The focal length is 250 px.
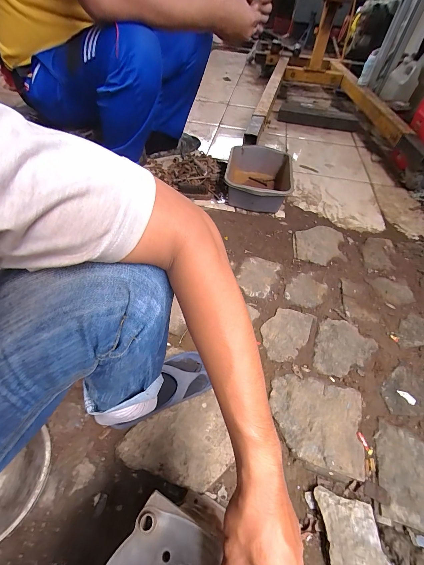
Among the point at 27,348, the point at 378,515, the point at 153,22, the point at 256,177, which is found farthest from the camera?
the point at 256,177

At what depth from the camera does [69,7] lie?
0.548 meters

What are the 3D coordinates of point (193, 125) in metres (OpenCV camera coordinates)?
(-0.108, -0.932, 1.505)

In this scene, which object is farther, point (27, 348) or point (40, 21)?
point (40, 21)

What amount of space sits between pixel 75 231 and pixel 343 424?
63.5 cm

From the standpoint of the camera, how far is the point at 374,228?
39.02 inches

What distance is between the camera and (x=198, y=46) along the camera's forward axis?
81.2 cm

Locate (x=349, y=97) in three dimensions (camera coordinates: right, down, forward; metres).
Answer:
(0.931, -1.257, 1.722)

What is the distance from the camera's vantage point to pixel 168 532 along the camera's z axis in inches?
10.65

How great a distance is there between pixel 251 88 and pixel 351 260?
1789mm

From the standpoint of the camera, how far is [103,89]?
0.610m

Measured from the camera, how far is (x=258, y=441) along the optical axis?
22.1cm

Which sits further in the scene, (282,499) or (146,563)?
(146,563)

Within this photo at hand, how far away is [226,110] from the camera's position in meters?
1.726

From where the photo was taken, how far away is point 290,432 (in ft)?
1.775

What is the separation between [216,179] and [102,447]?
39.40 inches

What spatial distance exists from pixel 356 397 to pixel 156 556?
0.508m

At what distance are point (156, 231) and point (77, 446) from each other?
1.835ft

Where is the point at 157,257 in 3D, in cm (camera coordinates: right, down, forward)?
(-4.1, -1.9, 19.3)

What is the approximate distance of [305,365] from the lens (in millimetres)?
636

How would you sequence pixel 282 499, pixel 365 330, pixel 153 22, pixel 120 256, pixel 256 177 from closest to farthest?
pixel 120 256 → pixel 282 499 → pixel 153 22 → pixel 365 330 → pixel 256 177

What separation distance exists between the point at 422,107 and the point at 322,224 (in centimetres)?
76.1

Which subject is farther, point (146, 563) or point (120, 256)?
point (146, 563)
